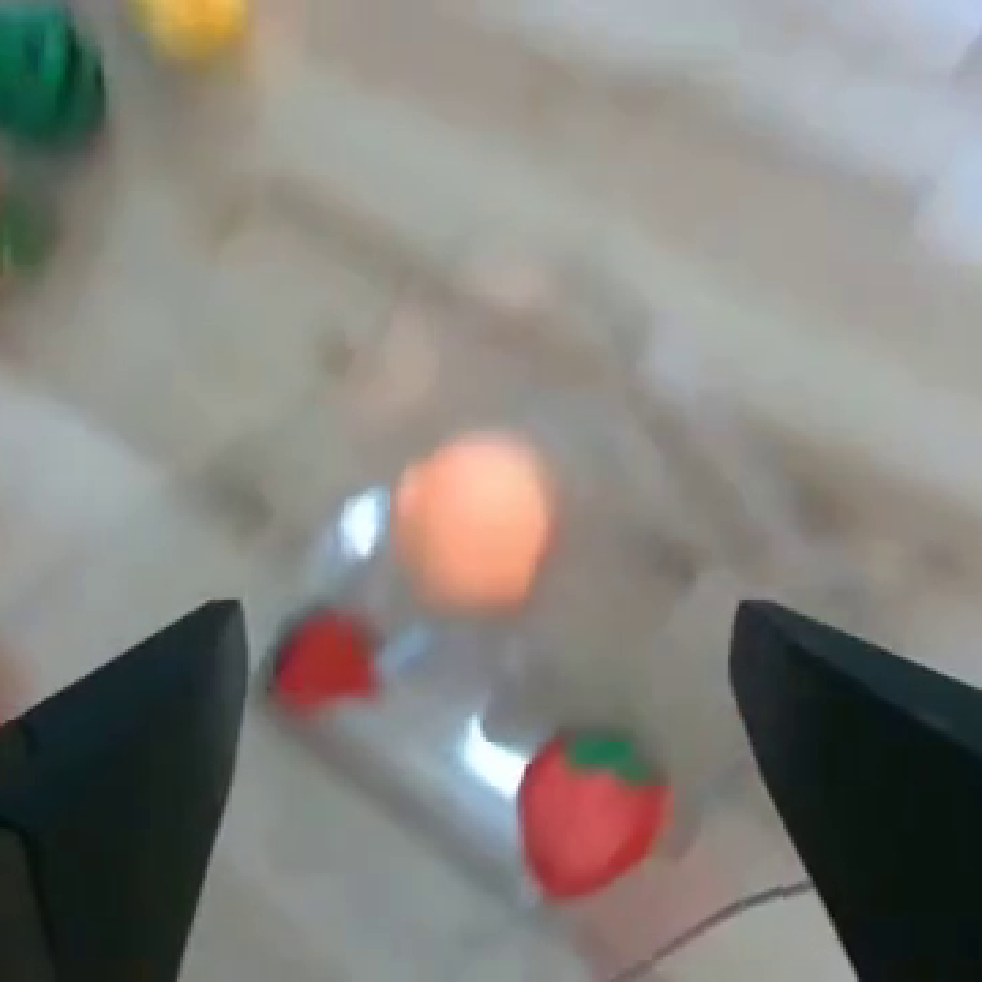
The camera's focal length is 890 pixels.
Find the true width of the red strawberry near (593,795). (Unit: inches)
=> ~1.7 inches
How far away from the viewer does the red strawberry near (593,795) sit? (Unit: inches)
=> ~9.9 inches
